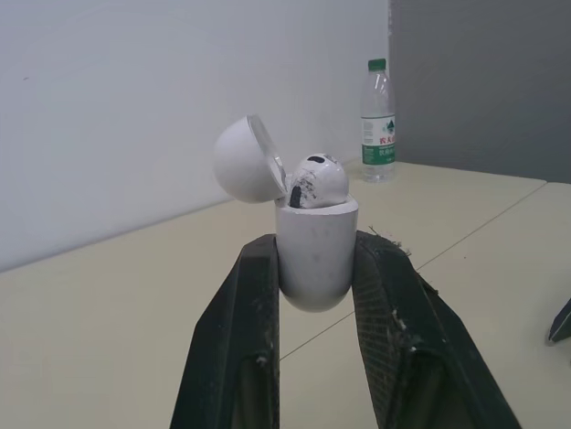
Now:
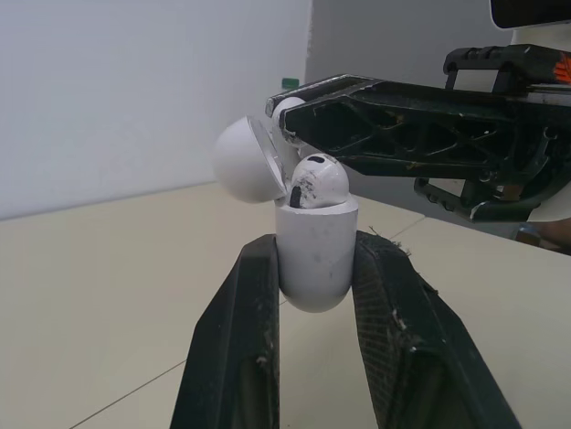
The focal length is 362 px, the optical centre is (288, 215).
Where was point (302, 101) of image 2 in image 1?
moved
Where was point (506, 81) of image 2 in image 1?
out of view
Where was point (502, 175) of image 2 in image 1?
out of view
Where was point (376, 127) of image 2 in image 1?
moved
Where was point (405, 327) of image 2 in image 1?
on the gripper
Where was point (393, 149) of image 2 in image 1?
moved
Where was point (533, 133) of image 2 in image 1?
out of view
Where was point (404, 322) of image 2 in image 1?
on the gripper
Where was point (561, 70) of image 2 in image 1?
out of view
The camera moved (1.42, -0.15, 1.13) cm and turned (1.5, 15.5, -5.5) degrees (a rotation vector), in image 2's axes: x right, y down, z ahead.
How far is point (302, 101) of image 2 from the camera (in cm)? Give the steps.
Match in image 1: it moved, so can't triangulate
Depth by eye ~ 9.8 cm
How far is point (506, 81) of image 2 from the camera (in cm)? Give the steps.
Match in image 1: out of view, so can't triangulate
Depth by eye ~ 11.3 cm
